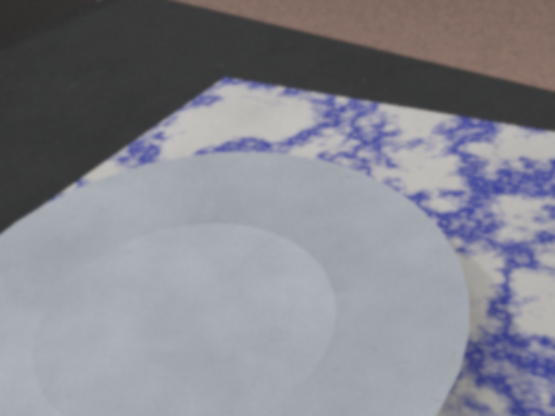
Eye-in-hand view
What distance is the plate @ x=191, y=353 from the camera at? About 252 millimetres
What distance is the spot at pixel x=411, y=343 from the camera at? About 234 millimetres
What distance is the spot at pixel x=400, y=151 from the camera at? About 357 millimetres
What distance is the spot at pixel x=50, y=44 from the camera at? About 568 millimetres
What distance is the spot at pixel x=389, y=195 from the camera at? About 302 millimetres
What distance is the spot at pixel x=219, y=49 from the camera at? About 504 millimetres
